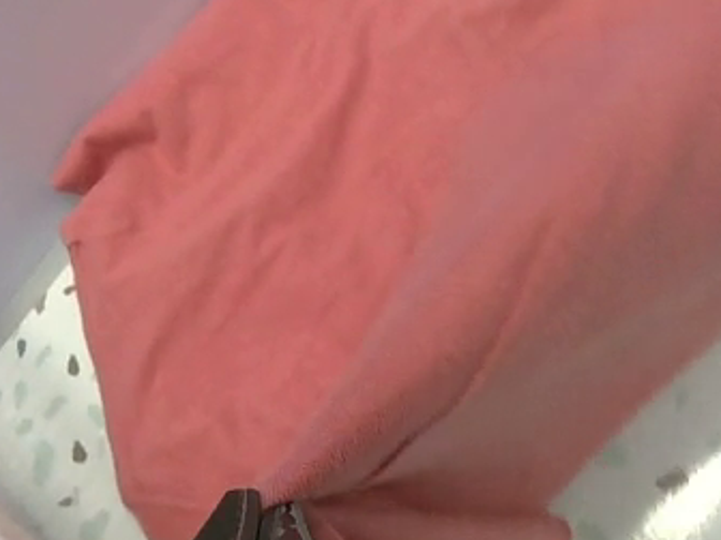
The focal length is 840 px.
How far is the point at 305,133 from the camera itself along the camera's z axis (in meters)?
0.43

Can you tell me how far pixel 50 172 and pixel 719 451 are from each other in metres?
0.36

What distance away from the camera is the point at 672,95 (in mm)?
237

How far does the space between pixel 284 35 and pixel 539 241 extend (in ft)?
0.97

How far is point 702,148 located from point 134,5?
0.32 m

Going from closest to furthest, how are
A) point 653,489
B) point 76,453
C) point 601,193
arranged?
point 601,193 < point 653,489 < point 76,453

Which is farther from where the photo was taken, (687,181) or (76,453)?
(76,453)

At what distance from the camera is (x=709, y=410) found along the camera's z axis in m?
0.32

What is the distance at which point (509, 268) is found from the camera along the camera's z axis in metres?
0.20

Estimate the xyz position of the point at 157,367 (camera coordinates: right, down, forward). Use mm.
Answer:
(-99, 47, 399)

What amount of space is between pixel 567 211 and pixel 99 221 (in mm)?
308

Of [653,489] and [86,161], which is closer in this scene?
[653,489]

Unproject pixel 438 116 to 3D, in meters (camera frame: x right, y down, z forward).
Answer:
(0.036, -0.071, 0.408)

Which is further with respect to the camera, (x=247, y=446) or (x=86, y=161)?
(x=86, y=161)

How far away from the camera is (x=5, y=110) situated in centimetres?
42.9

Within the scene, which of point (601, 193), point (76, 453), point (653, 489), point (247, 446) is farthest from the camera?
point (76, 453)

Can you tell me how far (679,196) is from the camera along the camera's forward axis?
233mm

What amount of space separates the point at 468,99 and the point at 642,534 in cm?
21.0

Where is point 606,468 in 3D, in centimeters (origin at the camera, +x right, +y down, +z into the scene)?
(9.4, 7.6, 32.0)

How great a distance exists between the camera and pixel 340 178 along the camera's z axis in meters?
0.41

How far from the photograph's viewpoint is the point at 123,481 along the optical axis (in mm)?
379

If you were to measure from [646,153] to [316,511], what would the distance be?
5.42 inches

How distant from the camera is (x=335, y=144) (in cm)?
42.3
